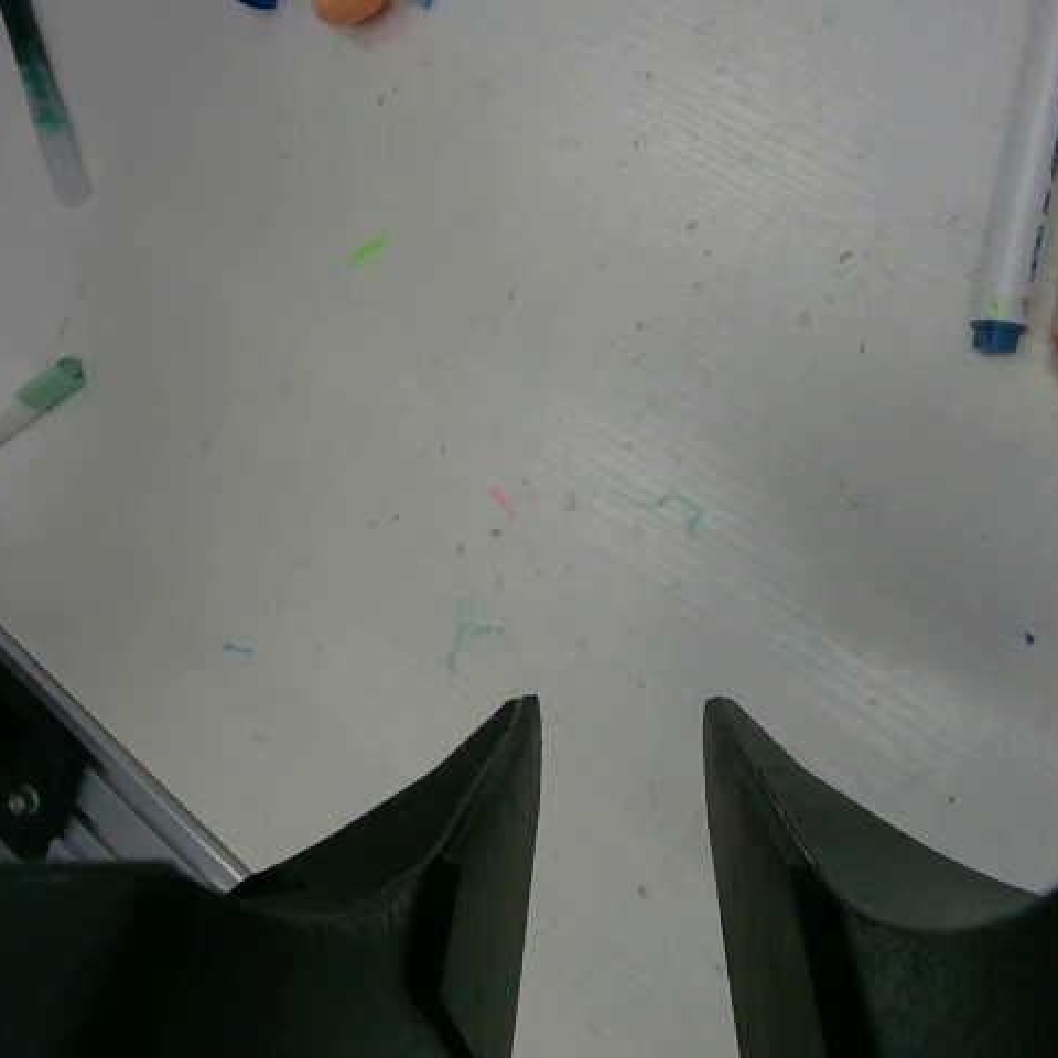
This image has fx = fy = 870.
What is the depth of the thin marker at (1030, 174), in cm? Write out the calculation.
Real size ≈ 1.2 cm
Opposite edges: (1002, 168), (1056, 180)
Size in the image = √((1056 - 1002)² + (180 - 168)²) = 55 px
Distance = focal length × real size / size in the image = 870 × 1.2 / 55 = 19.0 cm
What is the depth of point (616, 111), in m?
0.245
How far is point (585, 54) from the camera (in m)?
0.246
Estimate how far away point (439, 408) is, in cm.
28.3
